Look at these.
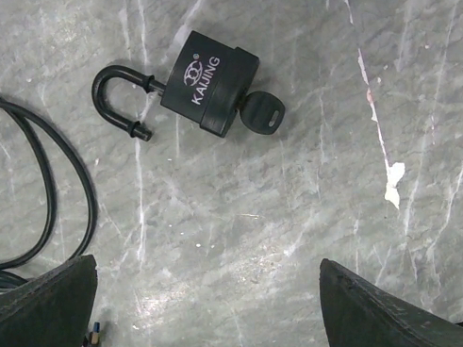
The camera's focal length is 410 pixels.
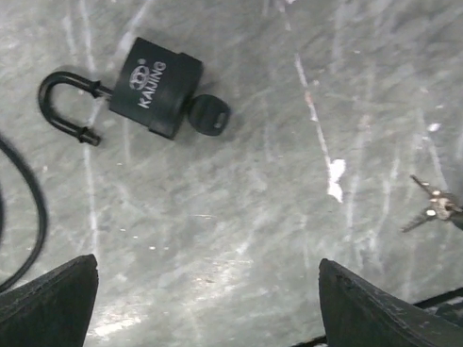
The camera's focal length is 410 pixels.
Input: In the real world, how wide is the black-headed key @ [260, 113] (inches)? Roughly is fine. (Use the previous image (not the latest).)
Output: About 1 in.
